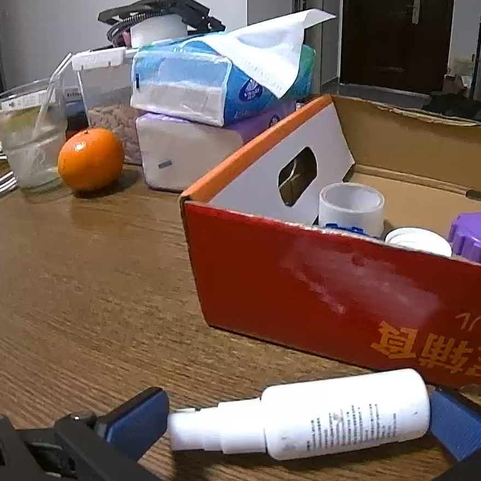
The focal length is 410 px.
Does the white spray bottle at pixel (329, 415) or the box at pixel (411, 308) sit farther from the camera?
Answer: the box
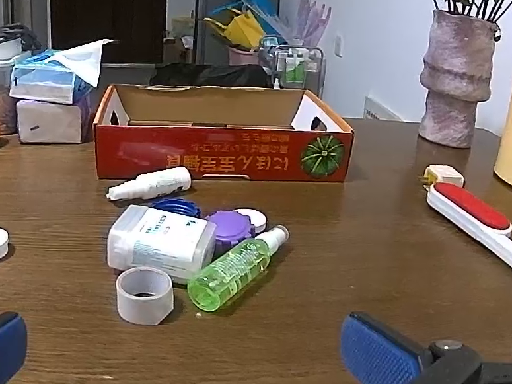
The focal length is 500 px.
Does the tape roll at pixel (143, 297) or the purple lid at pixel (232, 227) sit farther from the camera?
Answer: the purple lid
